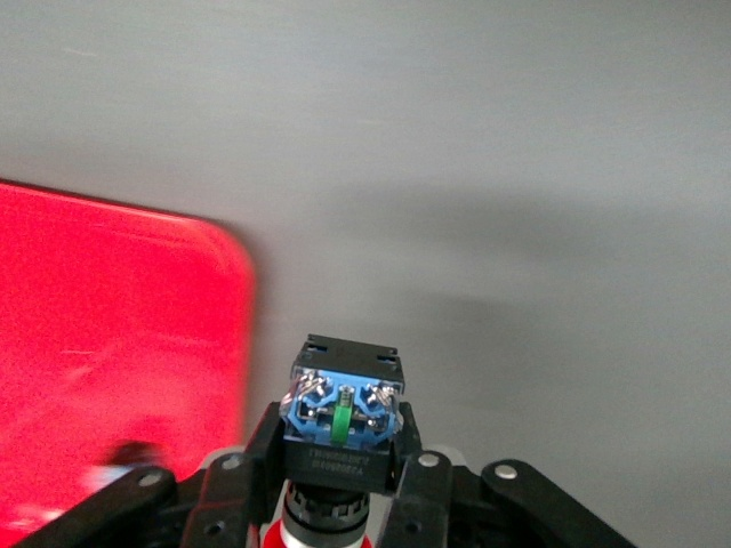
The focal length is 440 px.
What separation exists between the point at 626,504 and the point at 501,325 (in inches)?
7.26

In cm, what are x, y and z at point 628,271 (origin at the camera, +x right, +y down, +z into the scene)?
(16.3, -0.5, 27.5)

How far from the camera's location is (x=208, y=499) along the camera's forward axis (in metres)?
0.101

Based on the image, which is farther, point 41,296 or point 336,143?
point 41,296

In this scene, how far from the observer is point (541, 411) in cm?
31.2

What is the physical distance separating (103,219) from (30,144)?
5.9 centimetres

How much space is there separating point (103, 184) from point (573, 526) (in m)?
0.294

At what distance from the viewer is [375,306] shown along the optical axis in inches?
11.42

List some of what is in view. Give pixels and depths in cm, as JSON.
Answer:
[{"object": "red button", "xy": [343, 413], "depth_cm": 13.3}, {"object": "red tray", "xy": [103, 365], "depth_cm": 31.0}]

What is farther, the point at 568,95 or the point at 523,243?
the point at 523,243

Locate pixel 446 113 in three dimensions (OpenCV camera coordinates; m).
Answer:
(0.044, -0.094, 0.250)

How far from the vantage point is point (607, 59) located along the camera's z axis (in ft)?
0.779

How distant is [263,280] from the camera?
287mm

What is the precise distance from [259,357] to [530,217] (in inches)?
7.85

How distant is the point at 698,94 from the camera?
241 millimetres

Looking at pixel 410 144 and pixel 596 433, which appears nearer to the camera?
pixel 410 144

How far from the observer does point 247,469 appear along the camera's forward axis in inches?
4.58

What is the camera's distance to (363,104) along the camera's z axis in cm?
25.0
